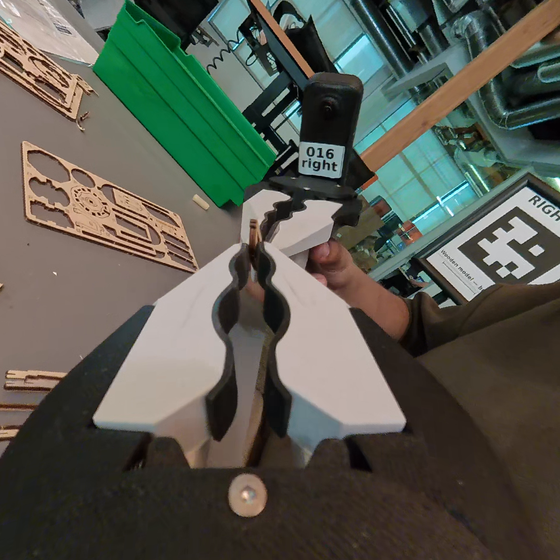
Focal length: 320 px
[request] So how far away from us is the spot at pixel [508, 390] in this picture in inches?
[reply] Along the camera's viewing axis, the spot at pixel [508, 390] is 10.4 inches out.
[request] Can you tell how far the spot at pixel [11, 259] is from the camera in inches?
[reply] The z-distance from the camera to the spot at pixel [11, 259] is 7.0 inches.
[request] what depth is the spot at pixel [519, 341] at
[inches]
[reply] The spot at pixel [519, 341] sits 11.8 inches from the camera.
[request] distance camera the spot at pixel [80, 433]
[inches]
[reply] In this image, the depth of the spot at pixel [80, 433] is roughly 2.4 inches.
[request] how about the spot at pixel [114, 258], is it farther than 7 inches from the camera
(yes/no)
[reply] yes
